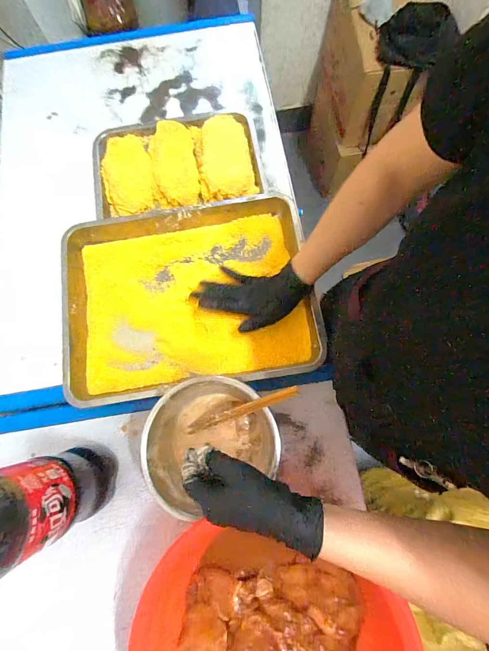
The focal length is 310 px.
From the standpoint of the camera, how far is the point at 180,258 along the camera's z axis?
608 millimetres

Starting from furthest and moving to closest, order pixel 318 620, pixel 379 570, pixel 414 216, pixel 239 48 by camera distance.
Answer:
1. pixel 239 48
2. pixel 318 620
3. pixel 414 216
4. pixel 379 570

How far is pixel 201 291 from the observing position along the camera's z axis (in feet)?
1.768

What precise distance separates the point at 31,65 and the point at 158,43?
1.087 feet

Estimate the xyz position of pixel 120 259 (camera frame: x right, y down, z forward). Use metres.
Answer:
(-0.245, -0.130, 0.604)

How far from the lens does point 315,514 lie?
0.290 metres

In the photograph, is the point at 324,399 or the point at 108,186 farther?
the point at 108,186

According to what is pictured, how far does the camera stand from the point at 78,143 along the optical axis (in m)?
0.897

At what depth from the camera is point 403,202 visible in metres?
0.390

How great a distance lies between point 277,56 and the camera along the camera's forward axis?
4.699ft

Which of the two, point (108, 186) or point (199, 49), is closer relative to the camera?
point (108, 186)

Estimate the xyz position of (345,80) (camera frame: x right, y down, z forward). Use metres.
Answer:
(0.413, -1.005, 1.255)

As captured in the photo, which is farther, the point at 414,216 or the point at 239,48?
the point at 239,48

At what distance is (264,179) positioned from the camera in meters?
0.648

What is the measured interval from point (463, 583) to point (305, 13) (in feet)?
6.066

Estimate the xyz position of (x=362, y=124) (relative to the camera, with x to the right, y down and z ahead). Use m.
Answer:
(0.495, -0.841, 1.283)

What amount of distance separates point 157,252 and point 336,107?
125.1 centimetres

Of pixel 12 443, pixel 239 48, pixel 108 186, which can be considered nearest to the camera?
pixel 12 443

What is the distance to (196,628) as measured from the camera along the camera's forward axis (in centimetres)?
43.5

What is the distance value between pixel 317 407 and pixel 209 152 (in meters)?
0.544

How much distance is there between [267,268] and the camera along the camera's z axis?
58.9 cm

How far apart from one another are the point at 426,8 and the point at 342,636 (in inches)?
68.82

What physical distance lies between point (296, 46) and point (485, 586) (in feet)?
6.193
